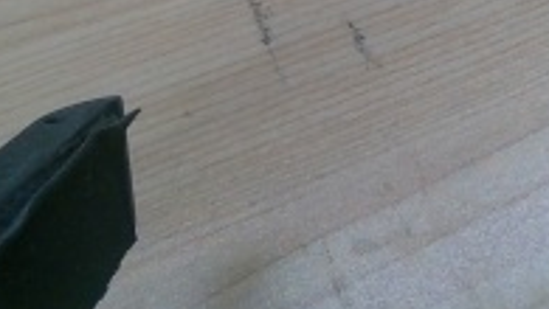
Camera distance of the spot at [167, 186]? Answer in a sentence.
It's roughly 141 millimetres from the lens.
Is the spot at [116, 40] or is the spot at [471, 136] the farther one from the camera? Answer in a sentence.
The farther one is the spot at [116, 40].
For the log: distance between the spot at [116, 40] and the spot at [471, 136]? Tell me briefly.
Roughly 93 millimetres.
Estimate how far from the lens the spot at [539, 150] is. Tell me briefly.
Around 127 millimetres.
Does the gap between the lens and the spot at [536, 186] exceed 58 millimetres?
yep
